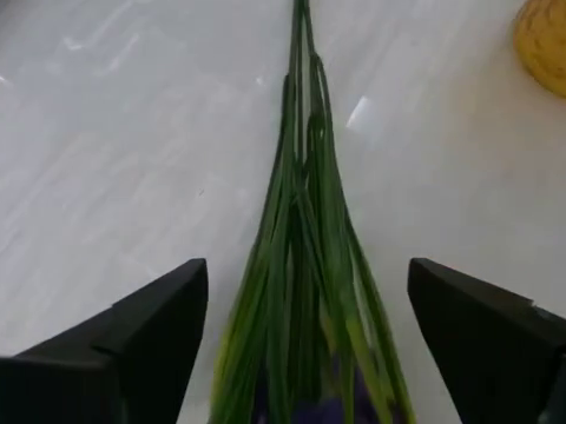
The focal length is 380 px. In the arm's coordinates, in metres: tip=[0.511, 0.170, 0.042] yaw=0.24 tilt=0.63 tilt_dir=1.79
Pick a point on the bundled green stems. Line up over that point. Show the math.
Bundled green stems: pixel (300, 271)
Spot straight below the gripper: (301, 289)
Gap right in the image ~ -0.001 m
Gap up in the image ~ 0.006 m
Image right, in the arm's axes = (cos(yaw), sin(yaw)) = (cos(0.24), sin(0.24)) = (0.971, 0.238)
Image up, in the arm's axes = (-sin(yaw), cos(yaw)) = (-0.238, 0.971)
Move = gap right * image right + gap up * image up = -0.001 * (0.971, 0.238) + 0.006 * (-0.238, 0.971) = (-0.002, 0.006) m
New position = tip + move = (0.511, 0.170) + (-0.002, 0.006) = (0.509, 0.176) m
Distance to move = sqrt((-0.002)**2 + 0.006**2) = 0.006 m
Already lined up (within 0.02 m)? 0.006 < 0.02, so yes
